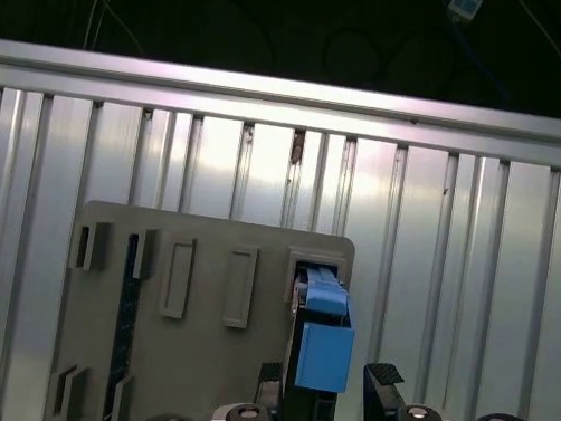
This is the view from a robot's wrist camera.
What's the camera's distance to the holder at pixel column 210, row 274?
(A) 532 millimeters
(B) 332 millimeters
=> B
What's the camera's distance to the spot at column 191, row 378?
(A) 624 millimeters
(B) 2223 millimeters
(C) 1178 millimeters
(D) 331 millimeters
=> D
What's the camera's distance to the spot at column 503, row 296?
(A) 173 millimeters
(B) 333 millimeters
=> B
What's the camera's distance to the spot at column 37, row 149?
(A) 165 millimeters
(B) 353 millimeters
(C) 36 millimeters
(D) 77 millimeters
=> B
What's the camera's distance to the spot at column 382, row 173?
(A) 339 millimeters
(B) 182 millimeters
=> A
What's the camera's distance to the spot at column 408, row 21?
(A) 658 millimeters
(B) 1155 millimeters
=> B
